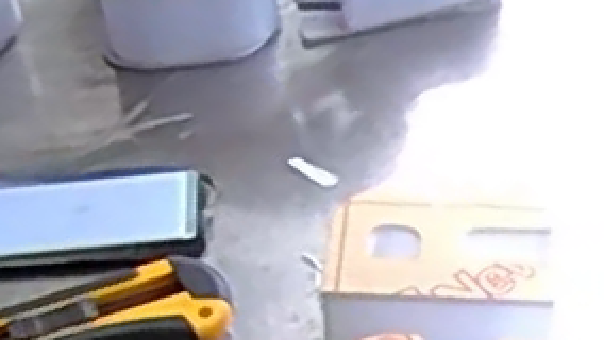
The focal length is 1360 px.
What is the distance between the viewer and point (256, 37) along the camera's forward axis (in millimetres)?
663

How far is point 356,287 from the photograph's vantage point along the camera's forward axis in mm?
473

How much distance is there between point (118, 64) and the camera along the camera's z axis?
0.668 metres

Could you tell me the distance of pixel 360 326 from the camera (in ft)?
1.604

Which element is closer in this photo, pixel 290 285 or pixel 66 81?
pixel 290 285

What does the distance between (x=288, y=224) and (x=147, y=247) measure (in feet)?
0.196

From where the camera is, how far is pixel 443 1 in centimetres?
67.5

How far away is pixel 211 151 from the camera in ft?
1.999

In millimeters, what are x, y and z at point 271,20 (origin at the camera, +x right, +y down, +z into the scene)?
(-15, -73, 663)

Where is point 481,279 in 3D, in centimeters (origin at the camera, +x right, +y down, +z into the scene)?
(6.3, 3.8, 47.3)

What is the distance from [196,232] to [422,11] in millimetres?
188

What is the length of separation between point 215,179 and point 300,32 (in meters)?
0.130

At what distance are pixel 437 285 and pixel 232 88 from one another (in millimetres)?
216

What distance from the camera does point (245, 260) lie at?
55.1 cm

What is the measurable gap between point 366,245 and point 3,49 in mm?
265

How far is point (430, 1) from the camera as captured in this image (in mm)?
674

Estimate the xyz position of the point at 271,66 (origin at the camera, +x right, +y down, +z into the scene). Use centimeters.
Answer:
(-1.5, -5.1, 67.0)

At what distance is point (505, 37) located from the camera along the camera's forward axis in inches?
27.59

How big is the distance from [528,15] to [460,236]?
240mm
